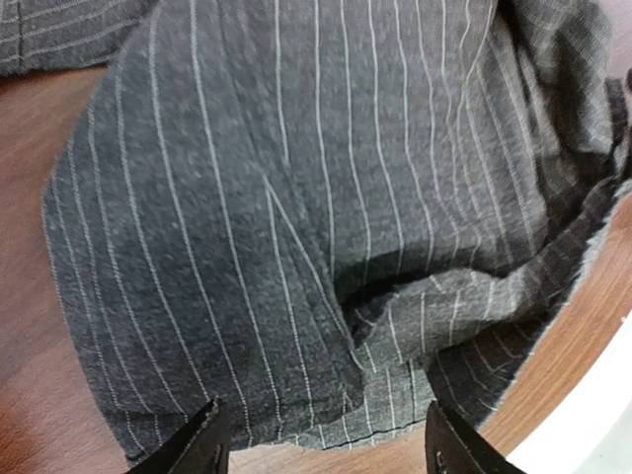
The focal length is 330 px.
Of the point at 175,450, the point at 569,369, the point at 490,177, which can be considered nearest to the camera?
the point at 175,450

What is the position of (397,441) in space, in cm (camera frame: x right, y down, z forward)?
(3.8, 10.0, 14.8)

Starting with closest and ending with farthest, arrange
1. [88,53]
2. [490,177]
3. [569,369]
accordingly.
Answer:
[88,53] → [490,177] → [569,369]

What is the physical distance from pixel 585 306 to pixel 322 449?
0.643 feet

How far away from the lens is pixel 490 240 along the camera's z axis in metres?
0.134

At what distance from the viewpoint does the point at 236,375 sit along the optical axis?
0.113 metres

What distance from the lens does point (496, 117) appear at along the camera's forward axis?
5.14 inches

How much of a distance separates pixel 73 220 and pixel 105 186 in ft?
0.061

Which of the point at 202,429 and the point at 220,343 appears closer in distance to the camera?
the point at 202,429

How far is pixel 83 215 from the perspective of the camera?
9.5 cm

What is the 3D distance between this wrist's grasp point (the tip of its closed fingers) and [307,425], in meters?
0.038

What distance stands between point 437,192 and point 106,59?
142 millimetres

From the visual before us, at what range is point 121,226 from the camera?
0.098m

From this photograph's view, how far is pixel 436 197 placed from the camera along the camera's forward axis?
0.126 meters

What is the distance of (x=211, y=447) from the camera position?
3.02 inches

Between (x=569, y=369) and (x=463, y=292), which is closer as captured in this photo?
(x=463, y=292)

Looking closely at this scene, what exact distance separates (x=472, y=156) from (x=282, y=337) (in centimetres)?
10.8

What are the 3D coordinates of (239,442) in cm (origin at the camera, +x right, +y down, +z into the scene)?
(-3.5, 8.0, 11.7)

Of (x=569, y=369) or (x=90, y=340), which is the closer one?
(x=90, y=340)

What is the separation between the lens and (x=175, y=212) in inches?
3.97

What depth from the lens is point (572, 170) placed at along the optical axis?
0.481 feet

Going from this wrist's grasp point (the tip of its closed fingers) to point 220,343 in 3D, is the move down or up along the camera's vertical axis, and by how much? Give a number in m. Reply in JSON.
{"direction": "up", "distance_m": 0.019}

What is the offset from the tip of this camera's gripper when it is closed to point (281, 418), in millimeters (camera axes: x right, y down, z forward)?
(-18, 15, 27)

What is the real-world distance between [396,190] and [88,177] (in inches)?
4.38

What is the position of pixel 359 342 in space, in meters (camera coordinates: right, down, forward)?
(0.013, 0.035, 0.118)

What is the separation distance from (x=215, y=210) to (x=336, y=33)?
0.075 m

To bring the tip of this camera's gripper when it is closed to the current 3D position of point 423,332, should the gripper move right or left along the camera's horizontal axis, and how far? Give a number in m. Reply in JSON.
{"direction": "right", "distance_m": 0.037}
